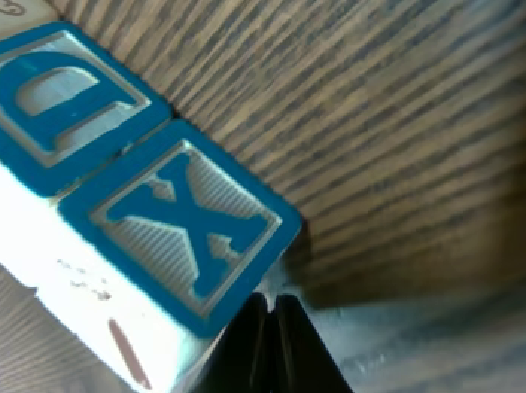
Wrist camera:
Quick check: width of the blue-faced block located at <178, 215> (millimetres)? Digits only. 29
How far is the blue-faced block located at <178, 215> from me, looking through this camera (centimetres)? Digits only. 7.6
